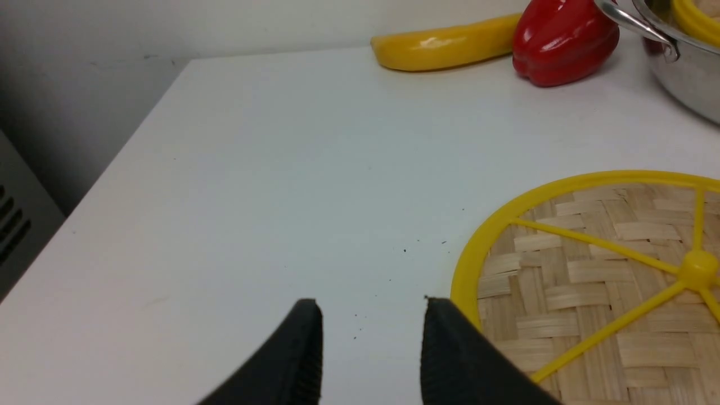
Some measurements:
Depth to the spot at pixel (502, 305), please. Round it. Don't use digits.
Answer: twenty-six centimetres
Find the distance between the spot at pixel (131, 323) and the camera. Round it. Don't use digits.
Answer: thirty-one centimetres
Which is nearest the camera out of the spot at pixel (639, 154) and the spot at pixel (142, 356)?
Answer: the spot at pixel (142, 356)
